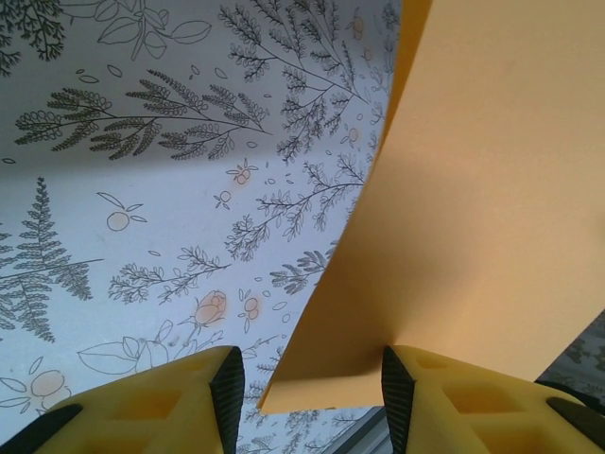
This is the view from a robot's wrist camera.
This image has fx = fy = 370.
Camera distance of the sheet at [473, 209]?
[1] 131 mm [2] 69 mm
2
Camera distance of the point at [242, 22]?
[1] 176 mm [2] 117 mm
1
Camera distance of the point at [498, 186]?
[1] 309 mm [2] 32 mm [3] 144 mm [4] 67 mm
4
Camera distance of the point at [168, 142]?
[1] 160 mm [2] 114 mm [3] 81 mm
1
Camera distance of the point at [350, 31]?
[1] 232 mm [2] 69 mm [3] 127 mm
1
